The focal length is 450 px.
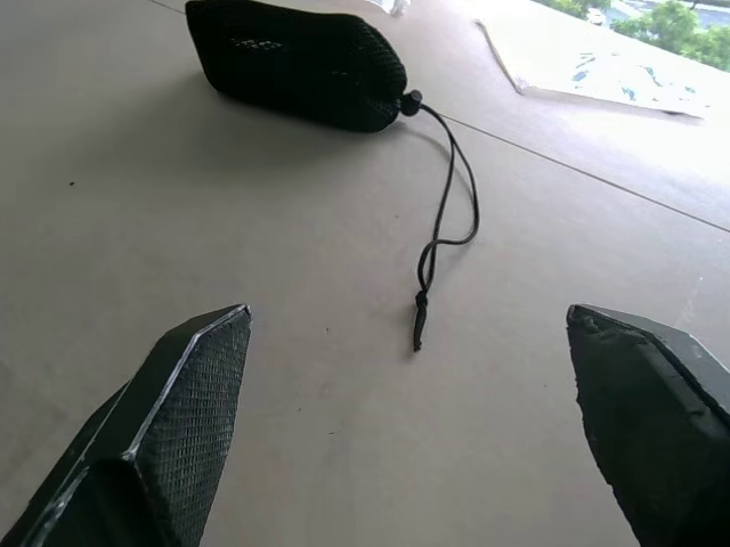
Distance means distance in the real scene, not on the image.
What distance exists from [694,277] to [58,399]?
32.5 centimetres

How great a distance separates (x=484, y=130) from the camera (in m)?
0.33

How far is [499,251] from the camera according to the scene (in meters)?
0.24

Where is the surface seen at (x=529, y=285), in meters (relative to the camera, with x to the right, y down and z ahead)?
(0.087, 0.007, 0.232)

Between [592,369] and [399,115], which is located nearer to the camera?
[592,369]

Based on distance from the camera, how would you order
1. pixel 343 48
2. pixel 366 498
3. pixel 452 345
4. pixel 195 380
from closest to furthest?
pixel 195 380, pixel 366 498, pixel 452 345, pixel 343 48

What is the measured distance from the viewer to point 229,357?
0.291ft

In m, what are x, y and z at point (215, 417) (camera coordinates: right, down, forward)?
(-0.026, 0.026, 0.079)

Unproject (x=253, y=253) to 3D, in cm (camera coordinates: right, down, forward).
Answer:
(-4.9, -0.9, 20.8)

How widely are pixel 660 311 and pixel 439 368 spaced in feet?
0.46

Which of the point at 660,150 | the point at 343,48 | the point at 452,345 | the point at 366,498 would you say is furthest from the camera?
the point at 660,150

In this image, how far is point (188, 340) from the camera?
7.4cm

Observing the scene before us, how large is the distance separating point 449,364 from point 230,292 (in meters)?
0.10

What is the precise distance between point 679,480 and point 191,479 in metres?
0.07

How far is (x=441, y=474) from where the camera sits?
0.16m

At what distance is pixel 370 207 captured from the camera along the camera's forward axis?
24.9 cm

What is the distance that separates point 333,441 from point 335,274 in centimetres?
7.8

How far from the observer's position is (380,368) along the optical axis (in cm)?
18.3

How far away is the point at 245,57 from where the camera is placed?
0.897 feet

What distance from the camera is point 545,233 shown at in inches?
10.48

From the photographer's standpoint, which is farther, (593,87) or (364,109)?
(593,87)

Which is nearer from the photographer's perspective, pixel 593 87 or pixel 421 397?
pixel 421 397

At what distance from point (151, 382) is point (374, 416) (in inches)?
4.53
